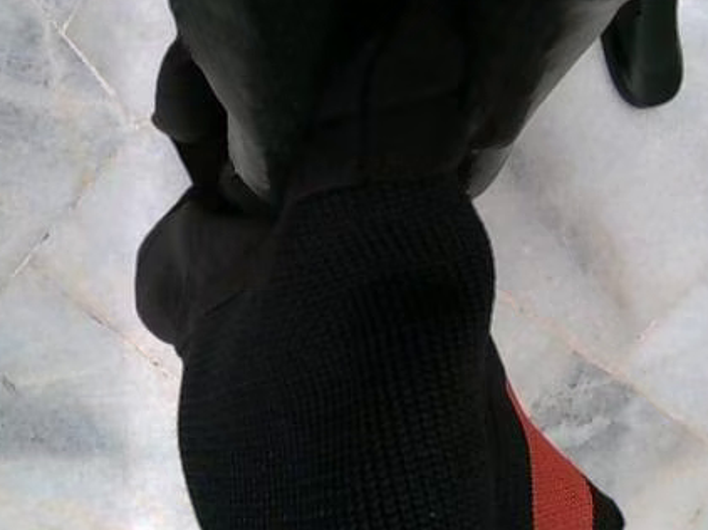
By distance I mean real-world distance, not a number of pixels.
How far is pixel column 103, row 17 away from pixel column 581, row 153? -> Around 45.2 centimeters.
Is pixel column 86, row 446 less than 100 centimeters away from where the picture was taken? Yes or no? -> Yes.
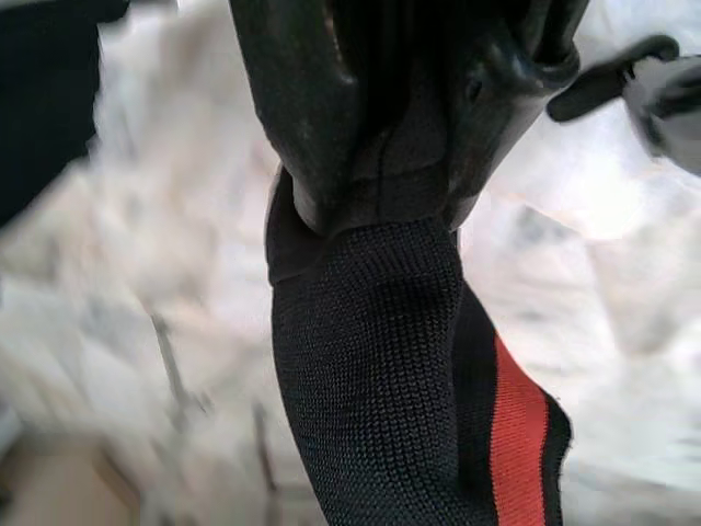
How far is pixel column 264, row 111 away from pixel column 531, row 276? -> Around 91.6 centimeters.
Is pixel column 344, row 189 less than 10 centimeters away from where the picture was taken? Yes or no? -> Yes.
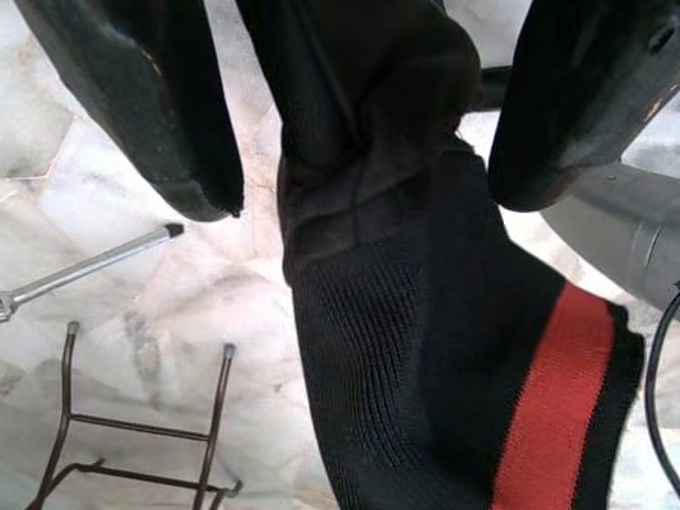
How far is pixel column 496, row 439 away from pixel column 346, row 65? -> Around 7.4 centimeters.
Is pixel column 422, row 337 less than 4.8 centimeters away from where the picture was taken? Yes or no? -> No.
